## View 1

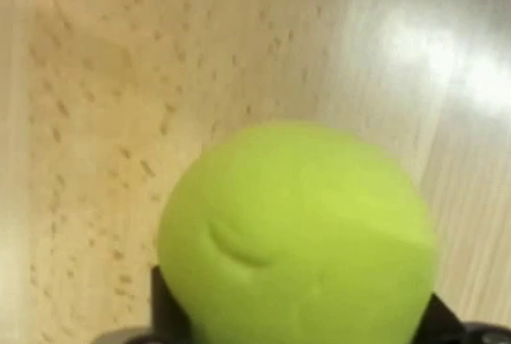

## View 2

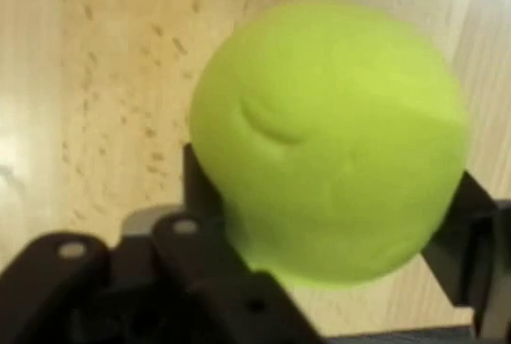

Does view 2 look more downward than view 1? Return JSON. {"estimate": "yes"}
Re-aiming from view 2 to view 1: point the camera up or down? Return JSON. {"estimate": "up"}
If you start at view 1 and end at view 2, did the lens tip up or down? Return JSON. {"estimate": "down"}
